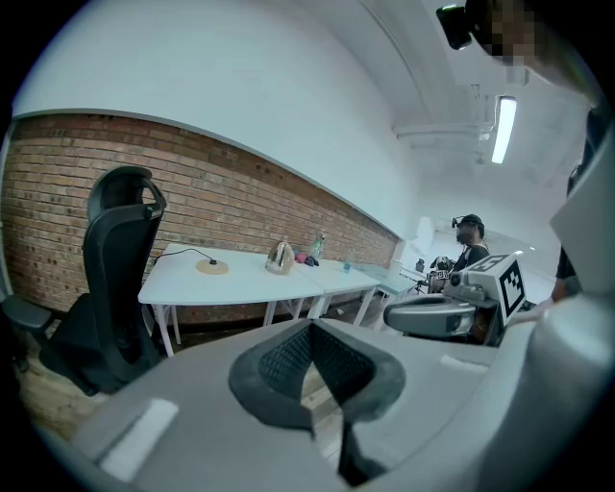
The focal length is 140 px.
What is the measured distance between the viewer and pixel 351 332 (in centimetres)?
8.2

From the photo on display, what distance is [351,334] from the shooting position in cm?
7.9

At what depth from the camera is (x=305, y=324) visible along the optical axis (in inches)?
3.99

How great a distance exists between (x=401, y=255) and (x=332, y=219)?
2.463 meters

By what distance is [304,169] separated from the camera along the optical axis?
1.022 metres

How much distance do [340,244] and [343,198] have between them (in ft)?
1.924

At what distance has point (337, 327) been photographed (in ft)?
0.312

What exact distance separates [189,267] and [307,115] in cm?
126.9

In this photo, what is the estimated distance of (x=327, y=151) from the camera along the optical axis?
3.628 feet

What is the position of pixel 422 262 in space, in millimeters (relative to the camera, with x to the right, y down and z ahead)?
(4190, 623, 4652)

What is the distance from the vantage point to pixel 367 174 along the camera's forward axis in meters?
1.526

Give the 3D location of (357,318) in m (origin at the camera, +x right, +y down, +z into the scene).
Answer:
(0.489, 0.749, 1.372)

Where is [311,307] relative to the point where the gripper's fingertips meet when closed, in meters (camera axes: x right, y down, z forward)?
(0.000, 0.332, 0.768)

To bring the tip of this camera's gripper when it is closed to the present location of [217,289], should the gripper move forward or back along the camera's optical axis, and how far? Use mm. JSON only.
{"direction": "forward", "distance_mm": 386}

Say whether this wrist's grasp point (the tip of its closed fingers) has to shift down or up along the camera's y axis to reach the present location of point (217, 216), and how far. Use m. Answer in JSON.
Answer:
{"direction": "up", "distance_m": 0.252}

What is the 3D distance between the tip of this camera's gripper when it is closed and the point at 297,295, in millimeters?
587

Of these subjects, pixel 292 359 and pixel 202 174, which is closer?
pixel 292 359

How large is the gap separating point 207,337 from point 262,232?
3.276 feet

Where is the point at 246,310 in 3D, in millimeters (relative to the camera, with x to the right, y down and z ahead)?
(-576, 582, 1181)

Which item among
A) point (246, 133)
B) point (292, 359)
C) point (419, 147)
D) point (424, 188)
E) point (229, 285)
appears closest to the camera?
point (292, 359)

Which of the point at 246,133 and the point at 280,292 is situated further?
the point at 246,133

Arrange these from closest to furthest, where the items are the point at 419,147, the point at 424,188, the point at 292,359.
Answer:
1. the point at 292,359
2. the point at 419,147
3. the point at 424,188

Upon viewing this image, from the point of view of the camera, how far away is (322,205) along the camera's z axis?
140.8 centimetres

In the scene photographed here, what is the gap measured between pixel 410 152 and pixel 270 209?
302.8 centimetres

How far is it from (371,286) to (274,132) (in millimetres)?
1414

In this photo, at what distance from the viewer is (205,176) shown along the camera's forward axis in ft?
2.440

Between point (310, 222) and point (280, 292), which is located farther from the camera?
point (310, 222)
